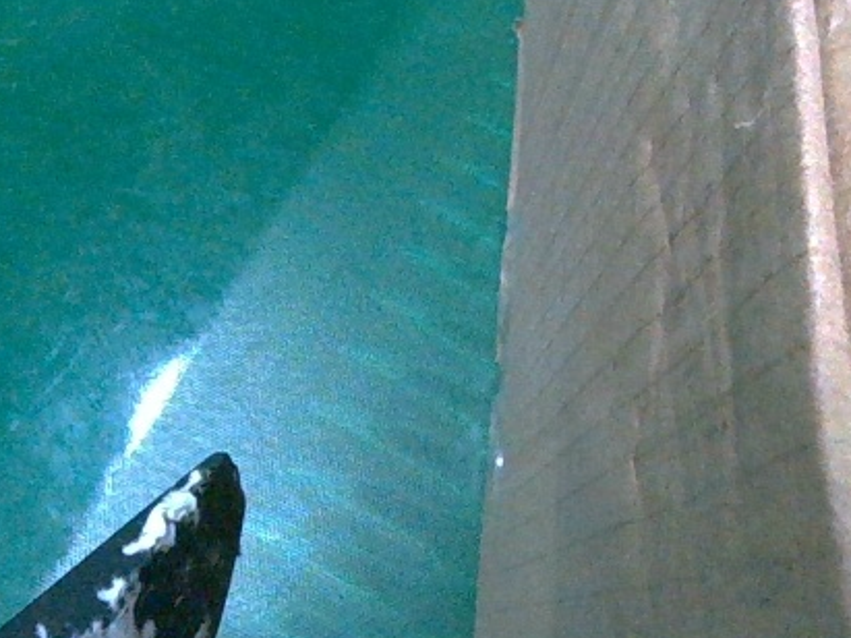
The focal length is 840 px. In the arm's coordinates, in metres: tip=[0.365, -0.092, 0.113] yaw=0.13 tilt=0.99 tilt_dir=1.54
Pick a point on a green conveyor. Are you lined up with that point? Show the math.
Green conveyor: at (112, 88)
Going straight down, the gripper lands at: (442, 603)
Gap right in the image ≈ -0.116 m
Gap up in the image ≈ 0.165 m
Image right, in the arm's axes = (cos(yaw), sin(yaw)) = (cos(0.13), sin(0.13)) = (0.992, 0.130)
Image up, in the arm's axes = (-sin(yaw), cos(yaw)) = (-0.130, 0.992)
Move = gap right * image right + gap up * image up = -0.116 * (0.992, 0.130) + 0.165 * (-0.130, 0.992) = (-0.137, 0.149) m
Goal = tip + move = (0.365, -0.092) + (-0.137, 0.149) = (0.228, 0.057) m
Distance to move = sqrt((-0.137)^2 + 0.149^2) = 0.202 m
Lined up (within 0.02 m)? 0.202 >= 0.02, so no
